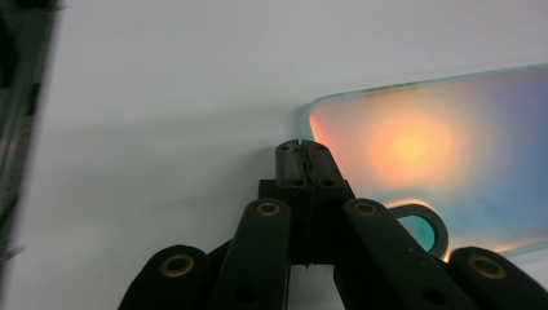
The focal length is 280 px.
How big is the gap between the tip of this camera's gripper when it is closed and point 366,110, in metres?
0.039

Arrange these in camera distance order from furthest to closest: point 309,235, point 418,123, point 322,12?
point 322,12, point 418,123, point 309,235

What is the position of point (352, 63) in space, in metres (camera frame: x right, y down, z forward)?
(0.037, -0.044, 0.133)

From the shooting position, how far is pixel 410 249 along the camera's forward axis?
55 millimetres

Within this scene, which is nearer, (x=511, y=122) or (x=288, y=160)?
(x=288, y=160)

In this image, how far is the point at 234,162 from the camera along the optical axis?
0.111 meters

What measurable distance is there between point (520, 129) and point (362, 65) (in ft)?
0.240

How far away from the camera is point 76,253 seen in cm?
9.6

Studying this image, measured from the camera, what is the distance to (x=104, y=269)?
9.4 cm

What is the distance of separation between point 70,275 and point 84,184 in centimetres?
3.2

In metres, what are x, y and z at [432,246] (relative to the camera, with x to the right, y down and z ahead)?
(0.052, 0.030, 0.092)

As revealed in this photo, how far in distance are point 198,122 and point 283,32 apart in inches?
2.51

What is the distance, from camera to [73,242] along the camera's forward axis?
97 mm

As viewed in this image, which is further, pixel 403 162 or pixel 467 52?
pixel 467 52

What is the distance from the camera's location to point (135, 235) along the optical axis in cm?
9.9

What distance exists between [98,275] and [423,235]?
0.358 feet

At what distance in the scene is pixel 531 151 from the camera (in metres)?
0.116

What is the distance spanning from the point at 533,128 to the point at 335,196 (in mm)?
110

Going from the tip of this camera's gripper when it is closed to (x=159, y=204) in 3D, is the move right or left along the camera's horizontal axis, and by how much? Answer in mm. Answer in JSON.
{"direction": "left", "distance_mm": 52}

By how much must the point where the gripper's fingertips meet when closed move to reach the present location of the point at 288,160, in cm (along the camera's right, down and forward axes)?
(-0.5, 0.0, -2.6)

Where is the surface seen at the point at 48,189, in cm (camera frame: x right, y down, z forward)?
(-8.5, 1.3, 10.5)

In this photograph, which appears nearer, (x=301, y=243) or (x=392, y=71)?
(x=301, y=243)

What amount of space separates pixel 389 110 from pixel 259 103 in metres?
0.057

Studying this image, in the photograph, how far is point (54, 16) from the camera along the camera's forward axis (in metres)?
0.141

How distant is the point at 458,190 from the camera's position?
0.359ft

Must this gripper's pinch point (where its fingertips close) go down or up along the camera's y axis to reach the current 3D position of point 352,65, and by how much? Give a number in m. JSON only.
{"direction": "up", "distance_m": 0.045}

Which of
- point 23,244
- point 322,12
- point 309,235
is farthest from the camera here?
point 322,12
